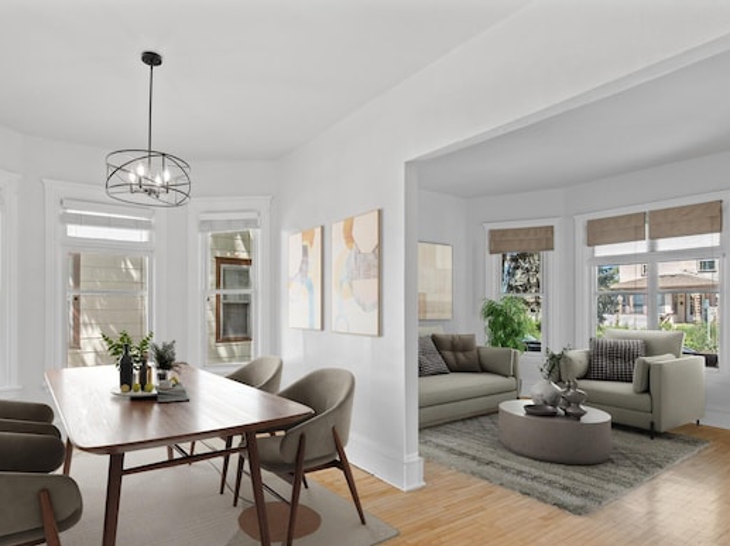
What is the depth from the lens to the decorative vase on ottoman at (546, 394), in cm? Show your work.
Opposite edges: (531, 389), (561, 396)
Real size across the line of sight ≈ 25.8 cm
Size in the image = √((561 − 531)² + (396 − 389)²) = 31 px
Focal length ≈ 470 px
Depth = focal length × real size ÷ size in the image = 470 × 25.8 ÷ 31 = 391.2 cm
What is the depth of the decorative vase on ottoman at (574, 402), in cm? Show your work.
Opposite edges: (573, 380), (572, 418)
Real size across the line of sight ≈ 30.4 cm
Size in the image = √((573 − 572)² + (418 − 380)²) = 38 px
Depth = focal length × real size ÷ size in the image = 470 × 30.4 ÷ 38 = 376.0 cm
